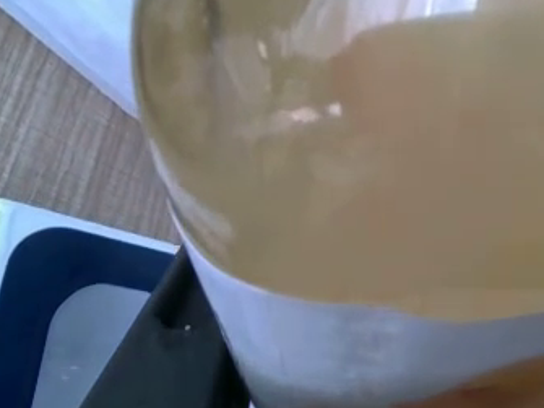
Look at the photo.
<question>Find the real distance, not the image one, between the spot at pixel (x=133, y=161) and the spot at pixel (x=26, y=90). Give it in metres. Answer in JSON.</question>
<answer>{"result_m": 0.047}</answer>
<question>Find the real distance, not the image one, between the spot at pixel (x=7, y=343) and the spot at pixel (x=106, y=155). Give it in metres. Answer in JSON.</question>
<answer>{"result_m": 0.105}</answer>
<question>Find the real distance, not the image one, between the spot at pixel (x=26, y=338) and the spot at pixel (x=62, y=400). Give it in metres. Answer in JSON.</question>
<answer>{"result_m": 0.017}</answer>
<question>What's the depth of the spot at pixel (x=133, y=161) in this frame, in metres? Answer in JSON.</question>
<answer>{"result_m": 0.227}</answer>
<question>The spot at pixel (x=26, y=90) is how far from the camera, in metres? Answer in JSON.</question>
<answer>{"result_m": 0.198}</answer>
